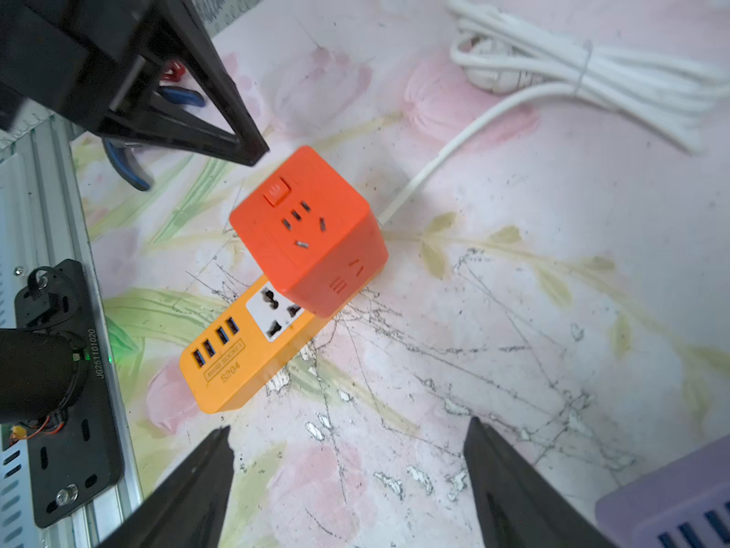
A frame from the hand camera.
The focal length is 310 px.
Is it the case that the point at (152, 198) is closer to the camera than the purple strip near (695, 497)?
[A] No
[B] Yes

A

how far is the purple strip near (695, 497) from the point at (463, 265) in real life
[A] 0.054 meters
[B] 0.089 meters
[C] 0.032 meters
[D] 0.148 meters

D

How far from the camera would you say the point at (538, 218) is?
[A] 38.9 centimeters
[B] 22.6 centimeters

B

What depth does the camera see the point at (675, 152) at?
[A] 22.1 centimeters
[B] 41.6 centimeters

A

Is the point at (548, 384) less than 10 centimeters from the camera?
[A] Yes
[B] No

B

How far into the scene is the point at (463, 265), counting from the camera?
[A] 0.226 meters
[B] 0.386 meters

A

